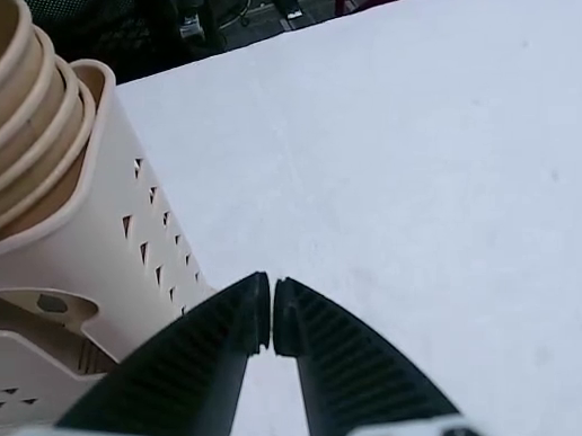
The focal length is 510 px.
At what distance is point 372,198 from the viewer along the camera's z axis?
0.320 metres

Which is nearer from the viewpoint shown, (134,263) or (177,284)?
(134,263)

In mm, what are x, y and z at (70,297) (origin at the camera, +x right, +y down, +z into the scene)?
(-76, 28, 177)

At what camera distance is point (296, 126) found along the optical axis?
36.9 cm

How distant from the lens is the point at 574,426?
233mm

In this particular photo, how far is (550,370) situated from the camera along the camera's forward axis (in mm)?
248

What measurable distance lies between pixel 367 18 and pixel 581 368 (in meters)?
0.312

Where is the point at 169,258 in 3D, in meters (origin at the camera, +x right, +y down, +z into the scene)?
(-0.052, 0.017, 0.220)

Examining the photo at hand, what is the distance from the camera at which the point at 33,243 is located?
0.452 ft

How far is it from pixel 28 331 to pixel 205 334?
0.118 m

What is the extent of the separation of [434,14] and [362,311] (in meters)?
0.273

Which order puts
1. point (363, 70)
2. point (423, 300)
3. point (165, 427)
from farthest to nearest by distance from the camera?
point (363, 70) > point (423, 300) > point (165, 427)

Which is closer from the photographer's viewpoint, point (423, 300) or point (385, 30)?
point (423, 300)

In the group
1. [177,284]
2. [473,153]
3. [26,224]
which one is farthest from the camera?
[473,153]

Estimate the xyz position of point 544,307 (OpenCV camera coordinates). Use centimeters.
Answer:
(12.9, 4.5, 26.5)

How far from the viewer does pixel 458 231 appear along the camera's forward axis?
0.977 ft

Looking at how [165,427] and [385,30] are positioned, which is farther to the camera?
[385,30]

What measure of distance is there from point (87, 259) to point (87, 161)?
0.099 ft

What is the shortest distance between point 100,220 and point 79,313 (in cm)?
4.3

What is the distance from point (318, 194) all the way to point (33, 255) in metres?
0.209

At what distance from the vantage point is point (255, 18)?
1513mm

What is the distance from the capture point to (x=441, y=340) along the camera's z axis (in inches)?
10.33

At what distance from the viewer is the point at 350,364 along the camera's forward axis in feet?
0.333
